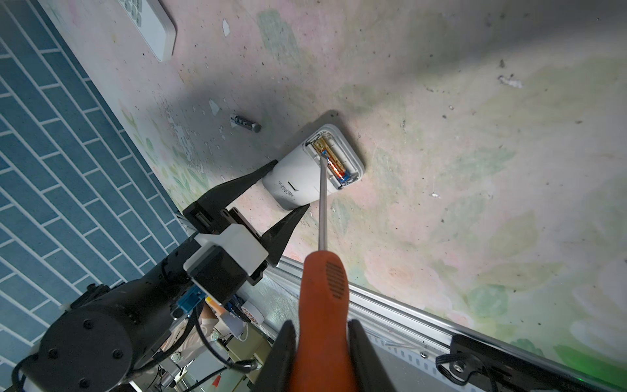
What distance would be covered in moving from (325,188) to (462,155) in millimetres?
94

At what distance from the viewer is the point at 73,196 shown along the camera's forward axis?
0.565 meters

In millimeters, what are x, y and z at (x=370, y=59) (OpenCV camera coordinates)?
(35, -92, 149)

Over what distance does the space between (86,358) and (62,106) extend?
0.688 m

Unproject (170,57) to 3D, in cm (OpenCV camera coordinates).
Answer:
(-18.6, -17.4, 27.7)

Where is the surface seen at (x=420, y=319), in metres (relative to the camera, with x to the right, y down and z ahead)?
(0.122, 0.127, 0.265)

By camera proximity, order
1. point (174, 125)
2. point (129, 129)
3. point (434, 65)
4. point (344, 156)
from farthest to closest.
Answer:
point (129, 129) > point (174, 125) > point (344, 156) > point (434, 65)

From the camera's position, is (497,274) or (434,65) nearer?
(434,65)

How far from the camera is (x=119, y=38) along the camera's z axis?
338 millimetres

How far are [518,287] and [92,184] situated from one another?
0.873 meters

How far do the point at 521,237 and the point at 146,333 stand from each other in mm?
280

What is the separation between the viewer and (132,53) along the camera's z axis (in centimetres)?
33.8

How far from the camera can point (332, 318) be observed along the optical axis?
3.08 inches

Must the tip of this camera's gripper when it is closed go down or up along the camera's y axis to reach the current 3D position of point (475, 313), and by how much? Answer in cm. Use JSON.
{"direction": "down", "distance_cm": 4.6}

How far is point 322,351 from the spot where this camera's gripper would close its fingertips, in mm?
25

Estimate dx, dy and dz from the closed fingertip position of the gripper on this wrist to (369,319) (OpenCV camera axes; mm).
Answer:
(78, 111, 241)

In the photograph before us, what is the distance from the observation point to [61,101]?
1.758 feet

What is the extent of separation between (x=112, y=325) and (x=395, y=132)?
9.27 inches

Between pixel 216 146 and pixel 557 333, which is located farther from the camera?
pixel 216 146

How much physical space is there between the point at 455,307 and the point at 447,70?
0.671ft

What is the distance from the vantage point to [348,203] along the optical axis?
23.5 cm

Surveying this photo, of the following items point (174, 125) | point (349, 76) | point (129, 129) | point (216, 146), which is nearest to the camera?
point (349, 76)

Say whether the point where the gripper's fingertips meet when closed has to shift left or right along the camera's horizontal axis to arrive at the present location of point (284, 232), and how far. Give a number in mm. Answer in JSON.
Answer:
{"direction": "left", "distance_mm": 38}

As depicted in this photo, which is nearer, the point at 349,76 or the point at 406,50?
the point at 406,50

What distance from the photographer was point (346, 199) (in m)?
0.233

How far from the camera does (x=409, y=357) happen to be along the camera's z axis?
0.322m

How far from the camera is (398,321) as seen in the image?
0.297 meters
